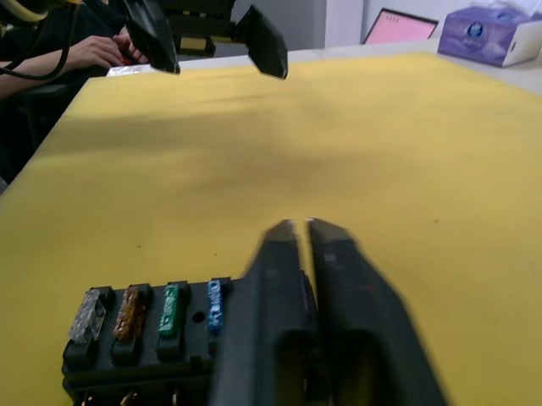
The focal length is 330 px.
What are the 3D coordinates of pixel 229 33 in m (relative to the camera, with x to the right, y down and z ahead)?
(-0.030, -0.120, 0.234)

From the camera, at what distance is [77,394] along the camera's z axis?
4.20 inches

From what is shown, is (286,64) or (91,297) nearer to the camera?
(91,297)

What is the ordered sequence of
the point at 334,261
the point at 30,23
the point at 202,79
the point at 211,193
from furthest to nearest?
the point at 202,79
the point at 30,23
the point at 211,193
the point at 334,261

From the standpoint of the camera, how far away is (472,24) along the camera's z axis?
1.687 feet

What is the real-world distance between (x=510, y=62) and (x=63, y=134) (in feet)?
2.008

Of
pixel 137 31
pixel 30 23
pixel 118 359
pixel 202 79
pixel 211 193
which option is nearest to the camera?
pixel 118 359

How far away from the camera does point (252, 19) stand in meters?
0.224

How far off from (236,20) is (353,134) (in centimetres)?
12.9

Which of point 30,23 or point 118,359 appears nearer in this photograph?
point 118,359

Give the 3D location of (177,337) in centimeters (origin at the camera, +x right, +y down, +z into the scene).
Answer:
(-3.0, 4.3, 10.6)

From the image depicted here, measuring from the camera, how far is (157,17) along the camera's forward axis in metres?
0.169

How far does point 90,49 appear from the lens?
0.795 m

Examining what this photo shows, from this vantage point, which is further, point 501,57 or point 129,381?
point 501,57

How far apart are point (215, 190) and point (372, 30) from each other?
50.70 inches

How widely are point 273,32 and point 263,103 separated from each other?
5.66 inches

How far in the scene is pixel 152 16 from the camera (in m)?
0.169

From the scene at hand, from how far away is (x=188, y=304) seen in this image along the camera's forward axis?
11.8 cm

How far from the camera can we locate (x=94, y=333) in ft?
0.364

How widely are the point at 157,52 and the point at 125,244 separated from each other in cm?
10.5

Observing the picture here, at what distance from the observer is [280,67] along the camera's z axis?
20.6 centimetres

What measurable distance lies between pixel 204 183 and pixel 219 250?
68 millimetres

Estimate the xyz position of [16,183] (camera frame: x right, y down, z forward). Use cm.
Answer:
(-19.0, -1.4, 24.6)
